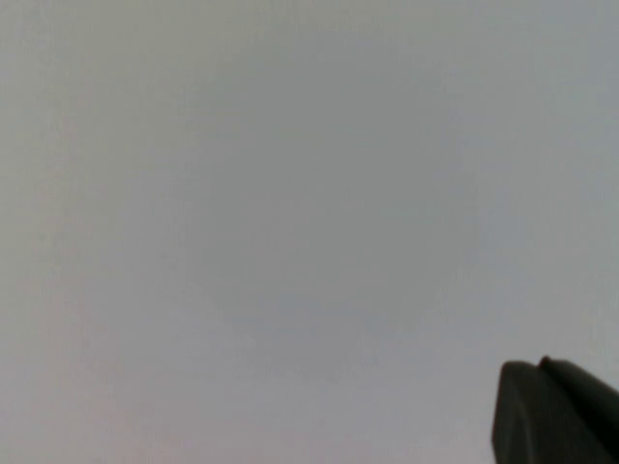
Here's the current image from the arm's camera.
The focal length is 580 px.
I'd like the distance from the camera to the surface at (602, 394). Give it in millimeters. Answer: 100
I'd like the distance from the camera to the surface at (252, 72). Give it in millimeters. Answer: 356
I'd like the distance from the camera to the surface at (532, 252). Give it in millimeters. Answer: 371
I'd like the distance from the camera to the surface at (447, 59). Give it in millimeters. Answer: 348
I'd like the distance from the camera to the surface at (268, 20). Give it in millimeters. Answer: 347
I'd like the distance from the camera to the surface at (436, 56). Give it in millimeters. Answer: 348
